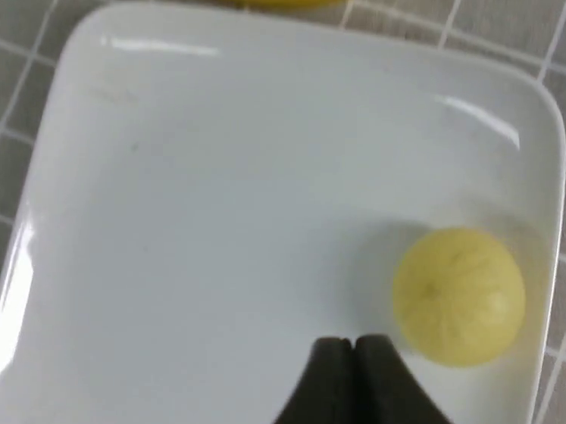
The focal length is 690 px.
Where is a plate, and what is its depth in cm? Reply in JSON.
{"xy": [263, 146], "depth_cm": 33.4}
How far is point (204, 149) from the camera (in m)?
0.338
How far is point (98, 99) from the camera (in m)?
0.342
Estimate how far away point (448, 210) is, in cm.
31.7
